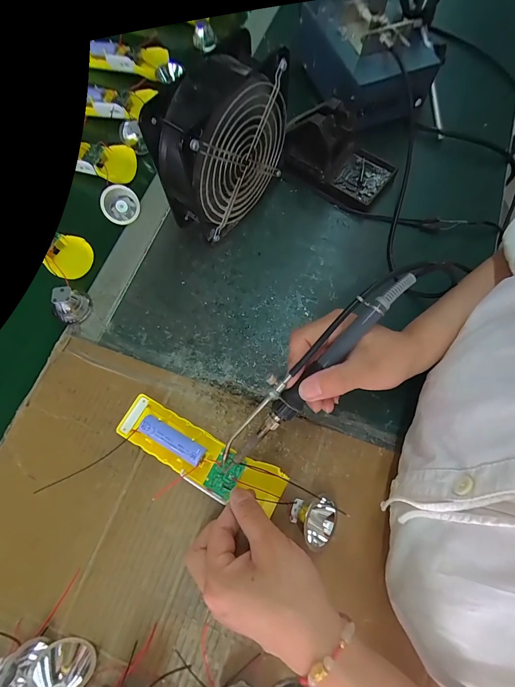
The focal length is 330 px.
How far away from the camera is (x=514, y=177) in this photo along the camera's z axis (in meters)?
0.407

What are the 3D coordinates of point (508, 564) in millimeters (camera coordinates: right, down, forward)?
(127, 112, 165)

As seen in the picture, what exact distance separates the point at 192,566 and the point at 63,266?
1.046 ft

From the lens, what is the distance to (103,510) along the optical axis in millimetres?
296

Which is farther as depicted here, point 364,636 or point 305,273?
point 305,273

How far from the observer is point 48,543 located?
28.7 centimetres

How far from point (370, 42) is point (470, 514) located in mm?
400

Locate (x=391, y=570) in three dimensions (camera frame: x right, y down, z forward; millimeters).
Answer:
(102, 172, 247)

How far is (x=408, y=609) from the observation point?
228 millimetres

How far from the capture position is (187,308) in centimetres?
36.3

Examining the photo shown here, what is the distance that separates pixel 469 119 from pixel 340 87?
0.261 metres

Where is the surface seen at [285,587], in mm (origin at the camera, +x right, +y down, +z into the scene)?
(17, 151, 202)

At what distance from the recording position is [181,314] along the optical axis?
1.183 ft

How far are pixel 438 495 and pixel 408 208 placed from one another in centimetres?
51.9

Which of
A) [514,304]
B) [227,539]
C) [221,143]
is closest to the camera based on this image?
[514,304]

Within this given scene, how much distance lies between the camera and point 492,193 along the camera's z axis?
0.475 m

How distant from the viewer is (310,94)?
420 millimetres

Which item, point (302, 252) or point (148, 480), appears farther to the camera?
point (302, 252)

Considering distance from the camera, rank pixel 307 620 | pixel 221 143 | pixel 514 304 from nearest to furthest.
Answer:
pixel 307 620 < pixel 514 304 < pixel 221 143

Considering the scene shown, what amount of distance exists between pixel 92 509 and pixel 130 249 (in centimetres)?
27.2

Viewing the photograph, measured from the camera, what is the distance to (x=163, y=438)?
11.28 inches

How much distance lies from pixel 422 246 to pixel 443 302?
0.487 feet

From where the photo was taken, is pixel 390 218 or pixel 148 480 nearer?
pixel 148 480
